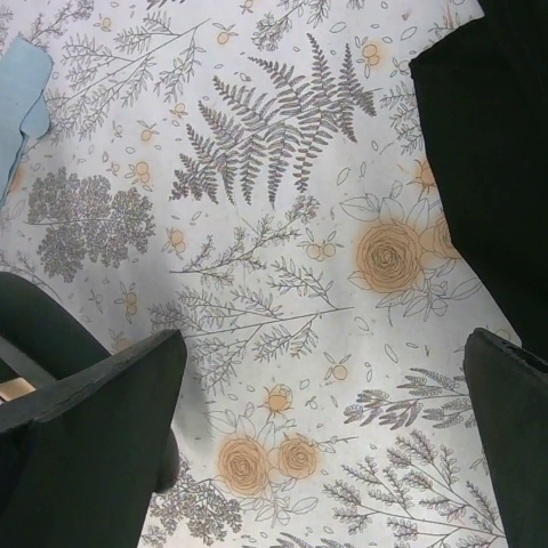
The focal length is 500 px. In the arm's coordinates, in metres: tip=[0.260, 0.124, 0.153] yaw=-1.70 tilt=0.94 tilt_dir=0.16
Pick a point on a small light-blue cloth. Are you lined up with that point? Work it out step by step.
Small light-blue cloth: at (8, 119)
Going straight down, the gripper lands at: (420, 311)
Error right in the image ~ -0.339 m
Error up in the image ~ 0.156 m
Image right, in the arm's axes = (cos(yaw), sin(yaw)) = (cos(-1.70), sin(-1.70)) = (-0.129, -0.992)
Image up, in the arm's axes = (-sin(yaw), cos(yaw)) = (0.992, -0.129)
Move = error right * image right + error up * image up = -0.339 * (-0.129, -0.992) + 0.156 * (0.992, -0.129) = (0.198, 0.316) m
Target = tip + move = (0.260, 0.124) + (0.198, 0.316) = (0.458, 0.440) m
Length of the move = sqrt(0.198**2 + 0.316**2) = 0.373 m
Lined up (within 0.02 m)? 0.373 >= 0.02, so no
